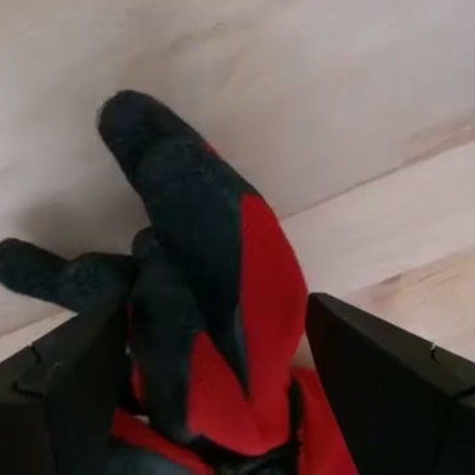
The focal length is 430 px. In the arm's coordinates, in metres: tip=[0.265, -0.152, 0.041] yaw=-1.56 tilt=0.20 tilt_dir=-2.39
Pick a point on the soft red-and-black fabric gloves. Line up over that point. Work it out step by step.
Soft red-and-black fabric gloves: pixel (205, 304)
Where the gripper would land: (221, 315)
Gap right in the image ≈ -0.006 m
Gap up in the image ≈ 0.013 m
Image right, in the arm's axes = (cos(yaw), sin(yaw)) = (cos(-1.56), sin(-1.56)) = (0.011, -1.000)
Image up, in the arm's axes = (-sin(yaw), cos(yaw)) = (1.000, 0.011)
Move = gap right · image right + gap up · image up = -0.006 · (0.011, -1.000) + 0.013 · (1.000, 0.011) = (0.013, 0.006) m
New position = tip + move = (0.265, -0.152) + (0.013, 0.006) = (0.278, -0.146) m
Distance to move = √(0.013² + 0.006²) = 0.014 m
Lined up before the move (within 0.02 m)? 0.014 < 0.02, so yes
